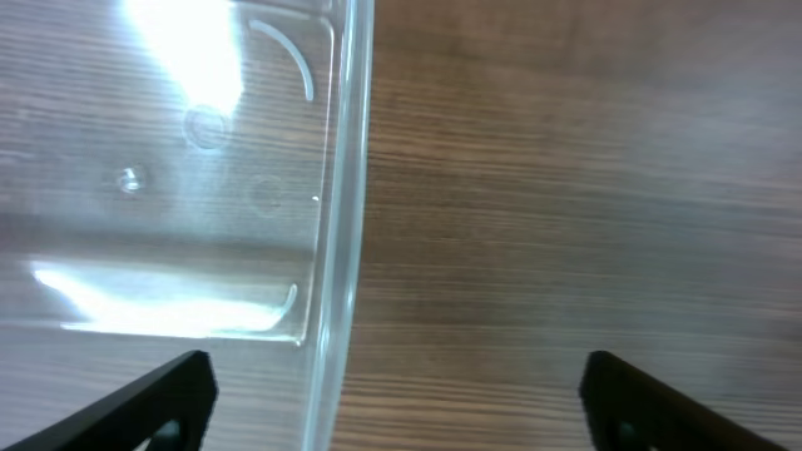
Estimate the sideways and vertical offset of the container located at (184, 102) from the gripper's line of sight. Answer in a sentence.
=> In the plane at right angles to the fingers, the tool must move to align with the container located at (184, 102) by 9.4 cm to the left and 4.4 cm up.
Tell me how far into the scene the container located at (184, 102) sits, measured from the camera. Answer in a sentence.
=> In this image, the depth of the container located at (184, 102) is roughly 17.6 cm.
